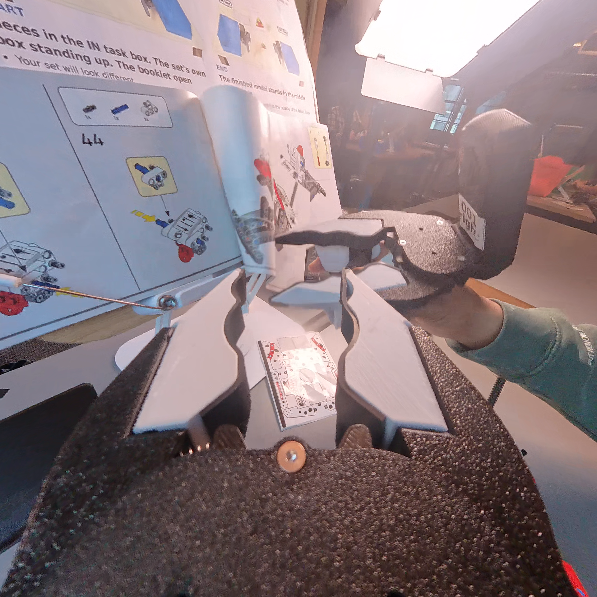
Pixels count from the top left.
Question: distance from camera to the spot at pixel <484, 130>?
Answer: Approx. 13.8cm

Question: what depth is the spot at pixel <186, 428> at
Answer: Approx. 6.1cm

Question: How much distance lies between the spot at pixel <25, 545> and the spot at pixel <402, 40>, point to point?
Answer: Approx. 63.9cm

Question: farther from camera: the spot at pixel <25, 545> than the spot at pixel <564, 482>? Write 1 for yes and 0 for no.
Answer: 0

